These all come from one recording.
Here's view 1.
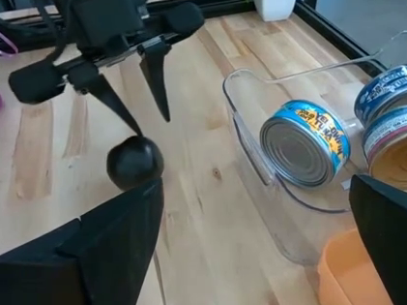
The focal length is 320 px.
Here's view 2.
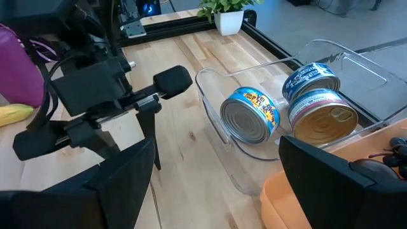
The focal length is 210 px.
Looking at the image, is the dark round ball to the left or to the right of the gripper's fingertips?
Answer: right
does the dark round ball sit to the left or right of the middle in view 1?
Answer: left
